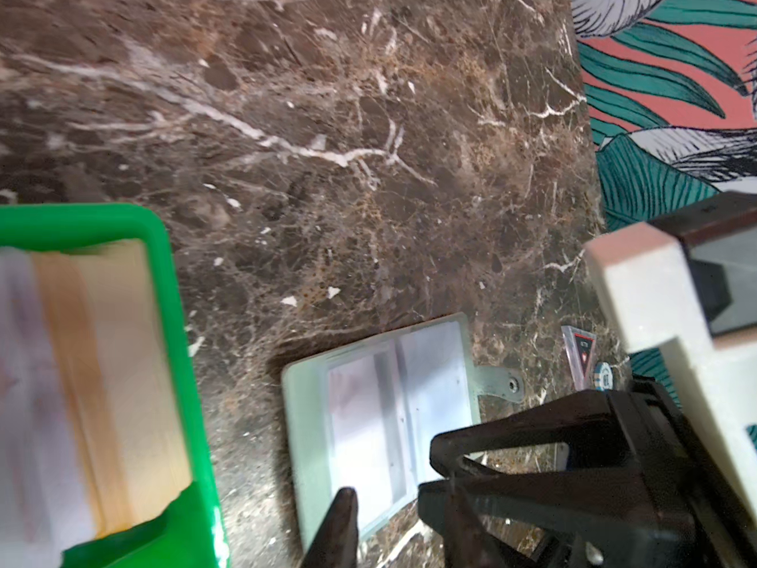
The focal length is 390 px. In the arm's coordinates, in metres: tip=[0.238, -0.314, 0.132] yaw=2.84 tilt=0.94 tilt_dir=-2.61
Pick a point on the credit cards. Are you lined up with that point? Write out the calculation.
Credit cards: pixel (8, 407)
Spot straight below the gripper: (216, 436)
Offset right in the picture ≈ -0.072 m
Offset up in the picture ≈ 0.022 m
Picture right, in the arm's axes = (cos(yaw), sin(yaw)) = (cos(2.84), sin(2.84)) = (-0.955, 0.297)
Picture up, in the arm's axes = (-sin(yaw), cos(yaw)) = (-0.297, -0.955)
Move = offset right × picture right + offset up × picture up = -0.072 × (-0.955, 0.297) + 0.022 × (-0.297, -0.955) = (0.062, -0.042) m
Target = tip + move = (0.238, -0.314) + (0.062, -0.042) = (0.300, -0.356) m
Distance to move = √(0.062² + (-0.042)²) = 0.075 m
Lined up (within 0.02 m)? 0.075 ≥ 0.02, so no
